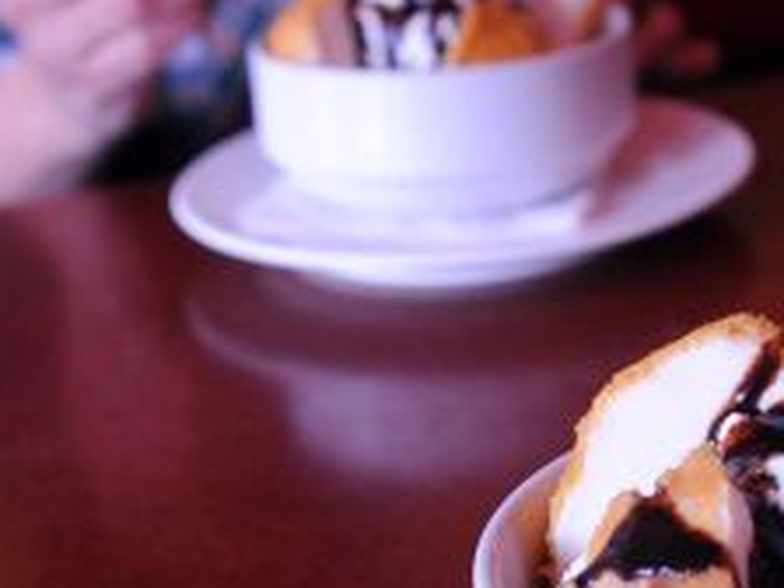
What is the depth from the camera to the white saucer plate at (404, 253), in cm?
84.2
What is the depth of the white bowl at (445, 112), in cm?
82.8
